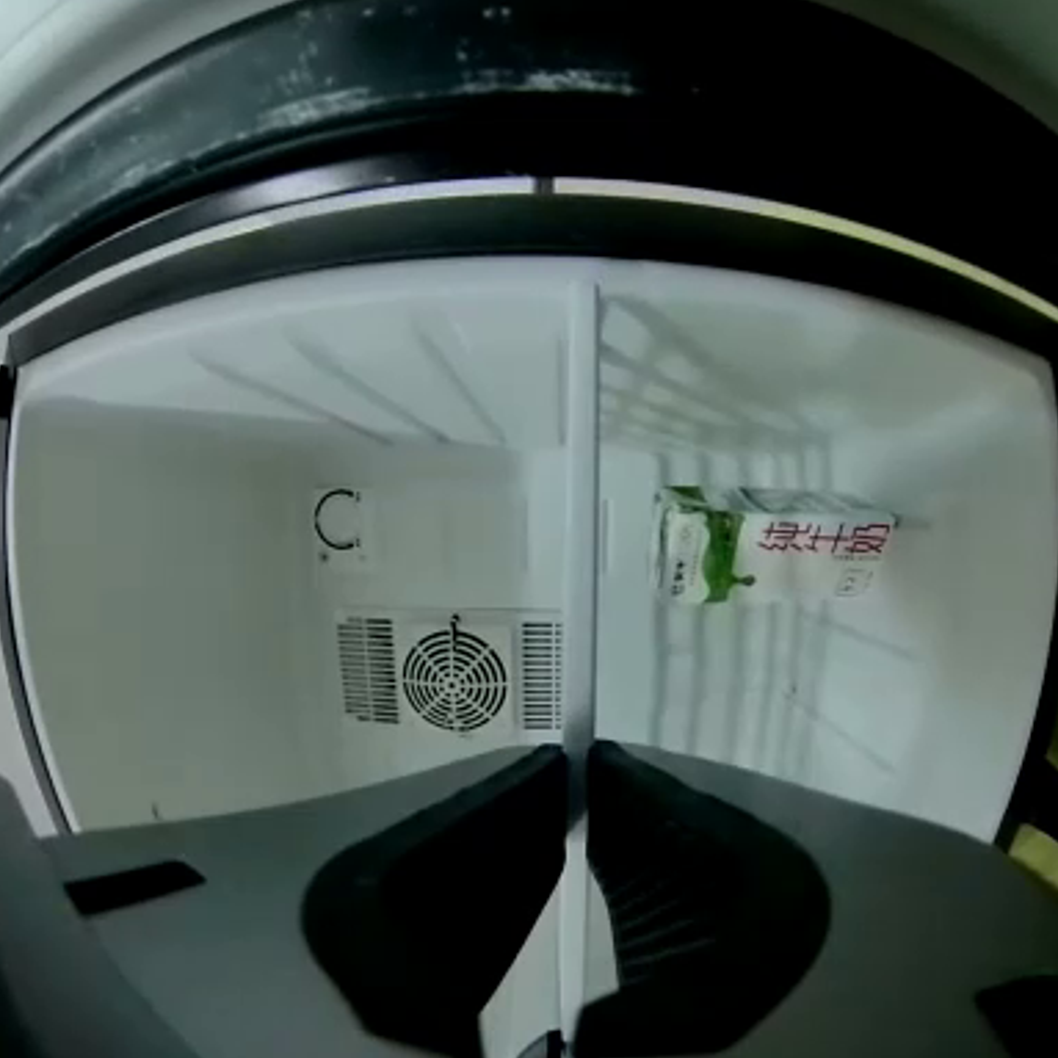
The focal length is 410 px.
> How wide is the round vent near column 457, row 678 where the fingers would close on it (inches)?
3.1 inches
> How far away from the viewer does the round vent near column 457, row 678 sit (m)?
0.294 metres
